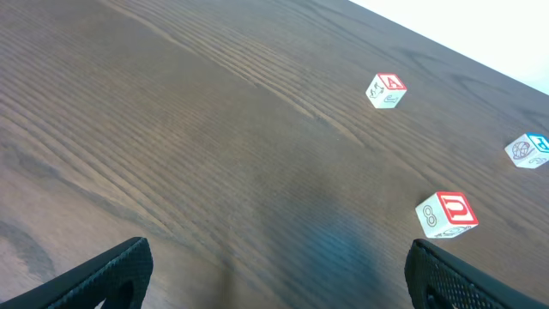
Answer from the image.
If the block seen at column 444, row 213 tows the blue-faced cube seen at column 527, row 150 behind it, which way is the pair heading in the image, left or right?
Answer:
Left
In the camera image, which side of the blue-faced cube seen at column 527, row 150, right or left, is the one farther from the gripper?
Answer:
Right
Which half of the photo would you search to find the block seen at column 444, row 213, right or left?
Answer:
Right
